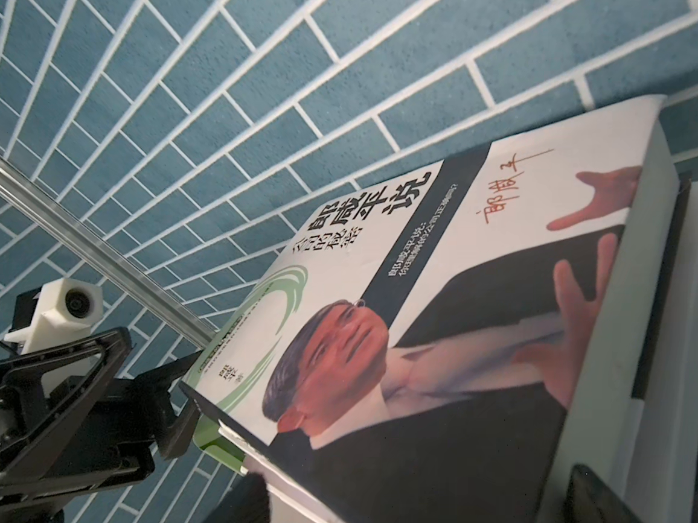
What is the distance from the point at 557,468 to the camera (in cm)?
9.2

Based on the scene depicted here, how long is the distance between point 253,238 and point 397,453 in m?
0.465

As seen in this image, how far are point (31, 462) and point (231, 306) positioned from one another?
521 mm

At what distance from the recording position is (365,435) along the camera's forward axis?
142 millimetres

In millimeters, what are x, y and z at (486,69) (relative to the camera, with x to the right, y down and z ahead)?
(97, -125, 271)

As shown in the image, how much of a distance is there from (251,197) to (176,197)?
0.132 metres

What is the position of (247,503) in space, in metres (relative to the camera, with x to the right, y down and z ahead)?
(-0.020, 0.046, 0.087)

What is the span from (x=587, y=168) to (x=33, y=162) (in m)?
0.757

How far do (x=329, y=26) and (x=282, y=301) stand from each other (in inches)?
7.50

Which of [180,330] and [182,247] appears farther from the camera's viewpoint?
[180,330]

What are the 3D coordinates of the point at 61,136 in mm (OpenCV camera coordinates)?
(-361, -151, 584)

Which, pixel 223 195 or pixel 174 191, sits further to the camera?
pixel 174 191

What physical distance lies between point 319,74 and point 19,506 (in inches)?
12.60

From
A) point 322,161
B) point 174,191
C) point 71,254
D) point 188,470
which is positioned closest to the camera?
point 322,161

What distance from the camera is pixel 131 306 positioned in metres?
0.805

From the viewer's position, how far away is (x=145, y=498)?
0.766m

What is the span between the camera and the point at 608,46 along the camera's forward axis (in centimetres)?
23.0

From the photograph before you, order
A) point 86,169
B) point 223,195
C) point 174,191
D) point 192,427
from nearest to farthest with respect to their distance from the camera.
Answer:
point 192,427 < point 223,195 < point 174,191 < point 86,169

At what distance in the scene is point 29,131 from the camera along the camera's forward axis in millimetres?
607

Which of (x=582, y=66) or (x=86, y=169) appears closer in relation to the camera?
(x=582, y=66)

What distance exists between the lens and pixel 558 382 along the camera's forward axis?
10.5 centimetres

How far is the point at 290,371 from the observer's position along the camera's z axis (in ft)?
0.690

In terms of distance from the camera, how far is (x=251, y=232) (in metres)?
0.555
